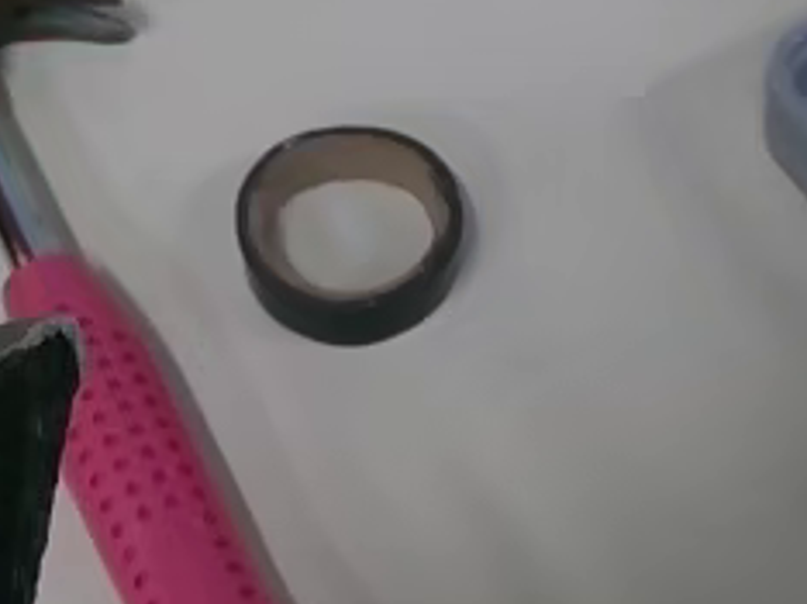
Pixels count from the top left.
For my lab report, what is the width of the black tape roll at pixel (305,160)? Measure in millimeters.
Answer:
About 40mm
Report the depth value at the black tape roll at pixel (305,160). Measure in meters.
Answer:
About 0.261m
